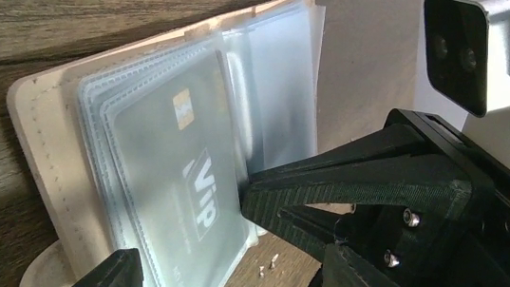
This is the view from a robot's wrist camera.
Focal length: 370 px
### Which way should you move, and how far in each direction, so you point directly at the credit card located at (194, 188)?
0.5 inches to the left, then 0.1 inches up

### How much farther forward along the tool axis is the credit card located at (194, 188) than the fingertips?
1.3 inches

